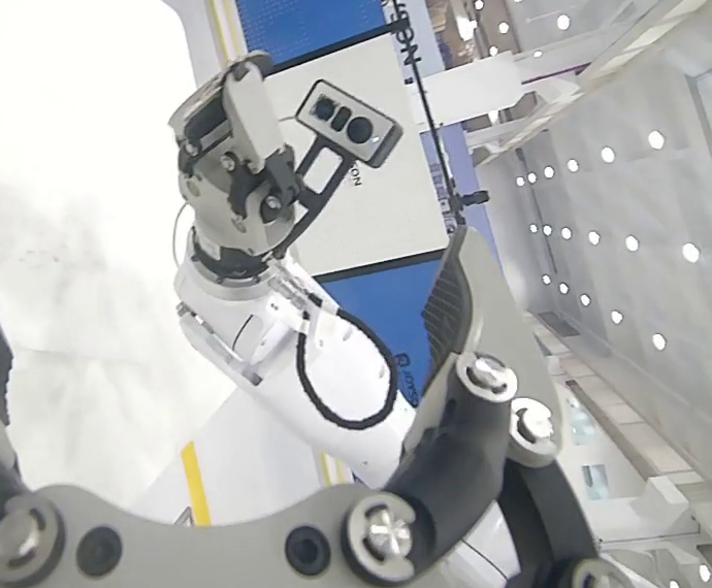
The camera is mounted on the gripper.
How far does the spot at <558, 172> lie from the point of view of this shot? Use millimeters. roughly 6167 millimeters
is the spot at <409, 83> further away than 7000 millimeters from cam no
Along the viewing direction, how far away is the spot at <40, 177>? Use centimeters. roughly 35 centimeters
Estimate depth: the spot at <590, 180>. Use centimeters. roughly 607 centimeters
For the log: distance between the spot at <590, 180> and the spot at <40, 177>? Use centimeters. roughly 648 centimeters
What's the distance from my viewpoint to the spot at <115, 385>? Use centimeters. roughly 44 centimeters
